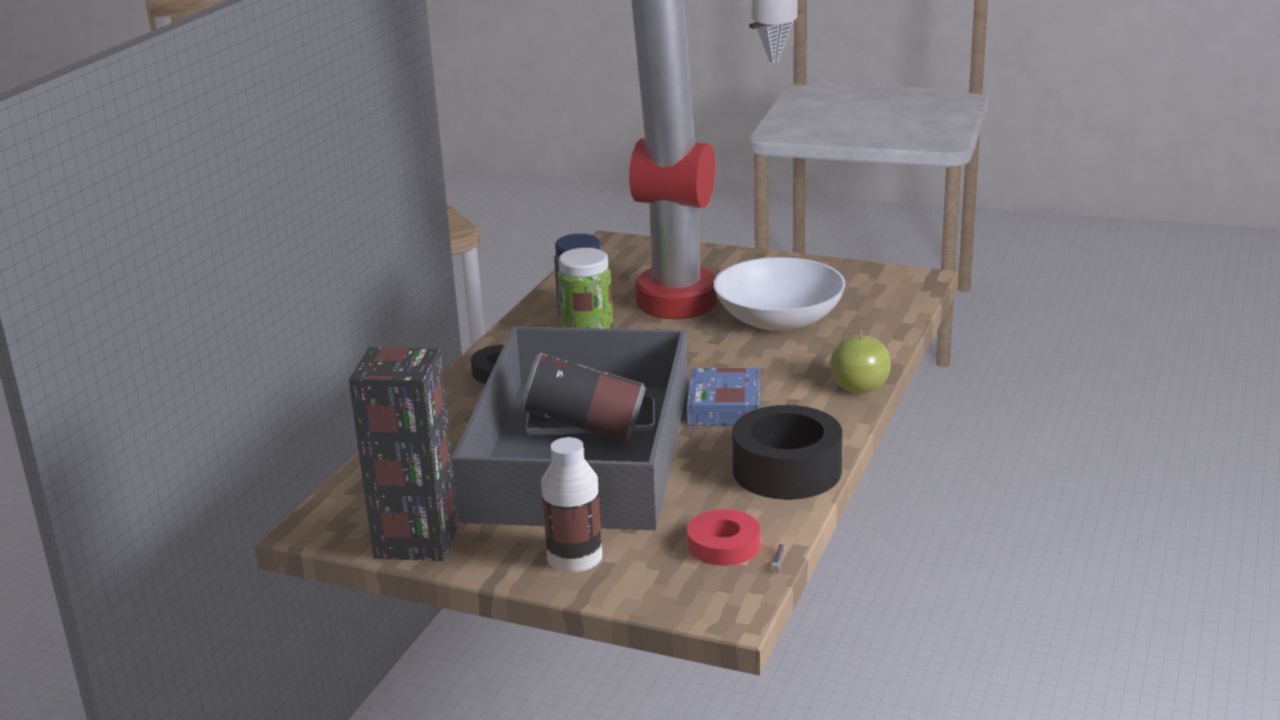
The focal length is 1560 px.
closer one? the spot at pixel (977, 272) / the box at pixel (405, 452)
Reply in plain English.
The box at pixel (405, 452), by the look of it.
Depth estimate for the spot at pixel (243, 708), please. Reply in plain English.
It's 202 centimetres away.
Depth of the spot at pixel (414, 449) from the viewer? Reply in plain English.
Maybe 145 centimetres.
I want to know how far the spot at pixel (516, 241) is from the bottle at pixel (571, 509). Reply in plain English.
Approximately 249 centimetres.
Is the spot at pixel (942, 289) further back in the scene than the can at pixel (582, 397)?
yes
How much more remote from the camera is the spot at pixel (547, 111) than the bottle at pixel (571, 509)? Reply in plain English.
275 centimetres more distance.
Guess how far the spot at pixel (749, 599) is from the lens. Reply in plain English.
Its depth is about 143 centimetres.
